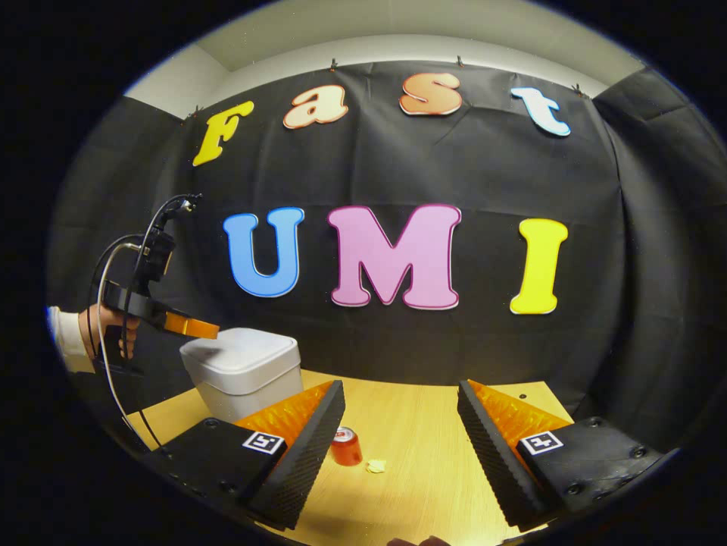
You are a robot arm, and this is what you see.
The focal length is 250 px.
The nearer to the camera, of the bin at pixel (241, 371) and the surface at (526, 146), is the bin at pixel (241, 371).
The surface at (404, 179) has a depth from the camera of 608 millimetres.
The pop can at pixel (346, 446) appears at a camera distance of 310 millimetres.
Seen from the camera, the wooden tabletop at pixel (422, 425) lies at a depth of 524 millimetres.
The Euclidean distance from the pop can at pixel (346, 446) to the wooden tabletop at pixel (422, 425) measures 318 millimetres.
